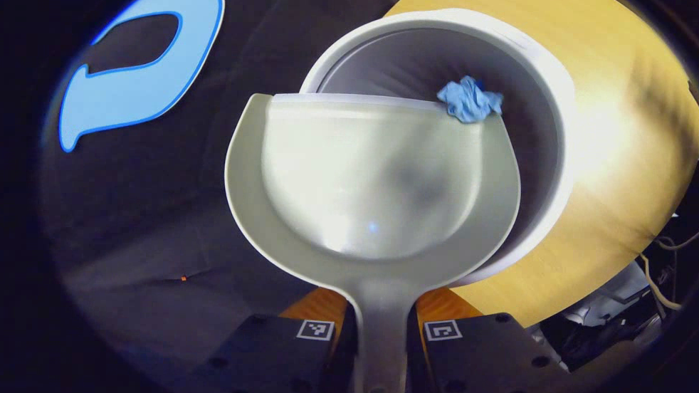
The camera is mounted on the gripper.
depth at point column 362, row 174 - 15.4 centimetres
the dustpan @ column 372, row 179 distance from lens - 15.3 centimetres
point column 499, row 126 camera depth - 13.3 centimetres
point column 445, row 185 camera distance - 14.8 centimetres
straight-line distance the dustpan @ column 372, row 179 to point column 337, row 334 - 11.0 centimetres
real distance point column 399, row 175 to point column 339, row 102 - 7.4 centimetres
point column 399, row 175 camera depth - 15.1 centimetres
